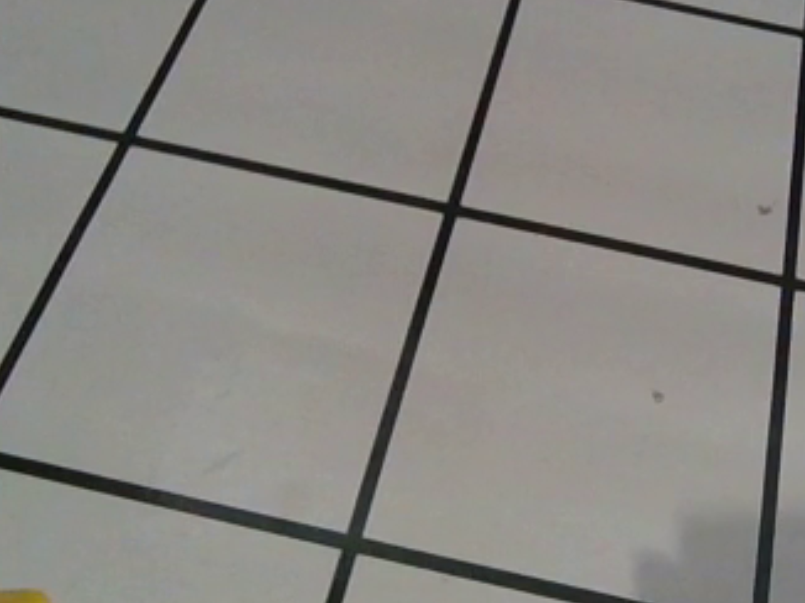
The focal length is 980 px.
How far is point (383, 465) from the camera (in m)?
0.246
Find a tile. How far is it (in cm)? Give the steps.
Position in the image: (208, 357)
Endpoints: (58, 293), (392, 374)
Span in pixels = √((392 - 58)² + (374 - 293)²) = 344 px
Actual span ≈ 9.3 cm
Distance from the camera = focal length × actual span / span in pixels = 980 × 9.3 / 344 = 26.5 cm
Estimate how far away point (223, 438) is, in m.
0.247
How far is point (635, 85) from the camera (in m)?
0.315
